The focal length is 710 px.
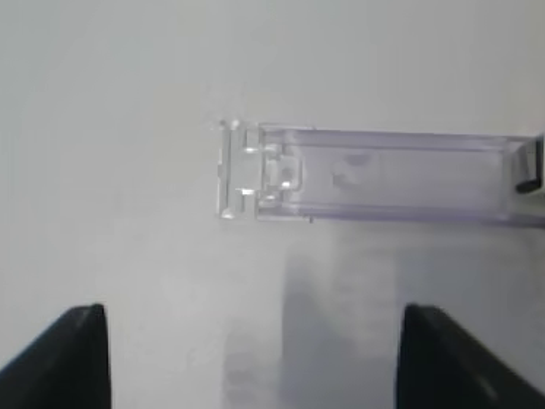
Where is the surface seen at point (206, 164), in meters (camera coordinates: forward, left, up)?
(0.279, 0.026, 0.016)

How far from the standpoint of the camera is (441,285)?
0.271m

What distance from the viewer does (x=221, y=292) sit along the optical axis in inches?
10.83

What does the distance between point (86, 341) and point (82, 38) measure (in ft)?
0.683

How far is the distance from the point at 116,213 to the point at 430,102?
0.425 feet

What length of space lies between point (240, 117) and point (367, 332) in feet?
0.312

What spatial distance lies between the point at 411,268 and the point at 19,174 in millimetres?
157

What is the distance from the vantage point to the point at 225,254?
0.906 feet

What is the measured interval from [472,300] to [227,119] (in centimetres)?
11.5

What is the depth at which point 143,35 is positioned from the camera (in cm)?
28.5

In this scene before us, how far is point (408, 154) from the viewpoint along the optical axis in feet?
0.904

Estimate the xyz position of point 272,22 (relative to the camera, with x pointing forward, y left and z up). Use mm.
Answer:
(282, 0, 73)

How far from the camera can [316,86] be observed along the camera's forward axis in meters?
0.280

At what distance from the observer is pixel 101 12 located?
28.6 cm

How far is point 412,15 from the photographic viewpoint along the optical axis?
28.0cm

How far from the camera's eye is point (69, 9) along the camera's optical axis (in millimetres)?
287

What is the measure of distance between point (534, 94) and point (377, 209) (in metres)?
0.074

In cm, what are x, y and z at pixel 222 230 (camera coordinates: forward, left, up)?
(27.7, 1.9, -1.0)
